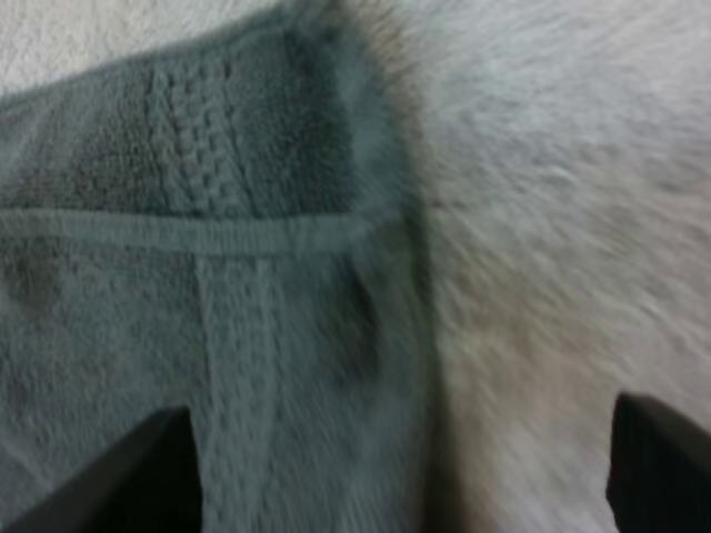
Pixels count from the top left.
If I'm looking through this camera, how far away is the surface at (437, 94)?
approximately 13.8cm

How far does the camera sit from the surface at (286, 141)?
approximately 15.9cm

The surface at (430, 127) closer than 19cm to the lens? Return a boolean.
true

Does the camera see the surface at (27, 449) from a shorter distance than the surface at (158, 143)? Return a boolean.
false

